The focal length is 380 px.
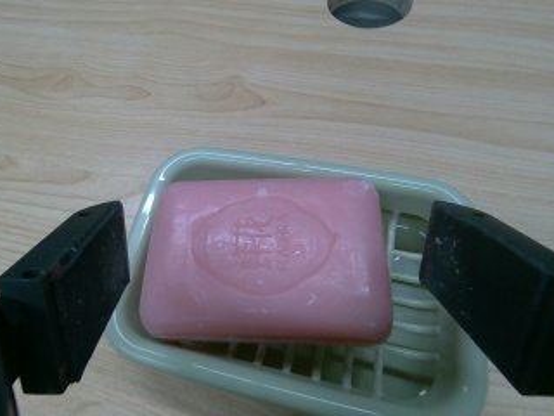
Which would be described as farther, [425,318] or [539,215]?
[539,215]

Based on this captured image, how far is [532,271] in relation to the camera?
0.07m

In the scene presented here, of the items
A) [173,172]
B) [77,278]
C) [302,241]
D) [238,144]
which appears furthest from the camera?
[238,144]

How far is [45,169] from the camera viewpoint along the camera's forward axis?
19.0 centimetres

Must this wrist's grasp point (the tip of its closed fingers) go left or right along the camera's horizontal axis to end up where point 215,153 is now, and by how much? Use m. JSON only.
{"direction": "left", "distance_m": 0.024}

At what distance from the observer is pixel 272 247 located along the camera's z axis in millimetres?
118

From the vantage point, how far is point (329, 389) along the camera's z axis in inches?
4.43

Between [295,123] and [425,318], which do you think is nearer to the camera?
[425,318]

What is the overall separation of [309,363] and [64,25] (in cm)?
26.2

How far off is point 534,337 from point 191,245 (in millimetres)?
89

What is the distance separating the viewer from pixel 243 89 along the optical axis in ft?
0.68

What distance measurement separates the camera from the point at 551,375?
2.78 inches

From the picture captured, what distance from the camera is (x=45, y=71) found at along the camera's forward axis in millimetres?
224

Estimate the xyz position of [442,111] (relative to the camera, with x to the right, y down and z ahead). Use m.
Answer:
(0.082, -0.048, 0.195)

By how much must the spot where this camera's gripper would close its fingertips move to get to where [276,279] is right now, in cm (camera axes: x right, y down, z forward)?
(0.1, 1.5, 0.1)

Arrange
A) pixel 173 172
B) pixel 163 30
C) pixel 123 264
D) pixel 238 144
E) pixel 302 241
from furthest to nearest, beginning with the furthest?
pixel 163 30 > pixel 238 144 > pixel 173 172 > pixel 302 241 > pixel 123 264

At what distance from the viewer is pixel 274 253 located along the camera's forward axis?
117mm

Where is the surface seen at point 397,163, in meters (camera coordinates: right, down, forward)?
(0.056, -0.021, 0.183)

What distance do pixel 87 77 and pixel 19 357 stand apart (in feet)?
0.67

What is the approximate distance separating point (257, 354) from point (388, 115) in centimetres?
13.5

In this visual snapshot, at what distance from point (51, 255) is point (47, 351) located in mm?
17

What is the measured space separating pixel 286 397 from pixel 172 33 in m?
0.22

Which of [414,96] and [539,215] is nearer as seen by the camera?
[539,215]

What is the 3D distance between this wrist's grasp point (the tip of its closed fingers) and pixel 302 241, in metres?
0.01

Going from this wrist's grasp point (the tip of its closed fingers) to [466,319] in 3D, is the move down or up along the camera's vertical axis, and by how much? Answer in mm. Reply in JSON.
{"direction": "down", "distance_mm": 18}

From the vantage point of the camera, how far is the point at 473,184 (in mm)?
176

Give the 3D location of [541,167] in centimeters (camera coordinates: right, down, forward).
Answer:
(11.8, -1.8, 17.9)
